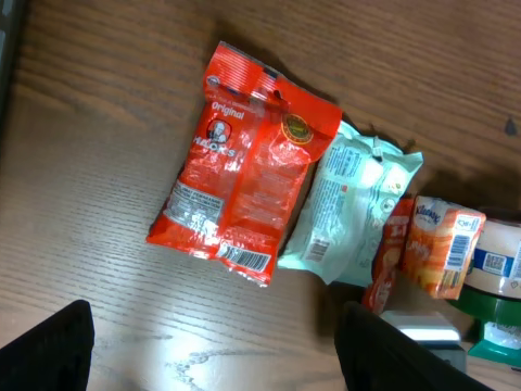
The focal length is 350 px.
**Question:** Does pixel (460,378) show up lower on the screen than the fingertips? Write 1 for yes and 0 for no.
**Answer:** 1

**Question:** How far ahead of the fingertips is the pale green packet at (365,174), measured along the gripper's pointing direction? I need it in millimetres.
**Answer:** 190 millimetres

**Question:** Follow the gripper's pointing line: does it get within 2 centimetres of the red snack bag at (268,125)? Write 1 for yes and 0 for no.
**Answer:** 0

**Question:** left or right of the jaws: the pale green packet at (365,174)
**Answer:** right

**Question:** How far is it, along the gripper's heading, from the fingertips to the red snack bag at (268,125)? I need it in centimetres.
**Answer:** 18.5 centimetres

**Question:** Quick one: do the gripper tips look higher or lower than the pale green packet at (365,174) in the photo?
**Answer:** lower

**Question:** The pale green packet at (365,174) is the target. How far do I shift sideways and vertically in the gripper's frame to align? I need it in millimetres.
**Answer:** right: 123 millimetres, down: 36 millimetres

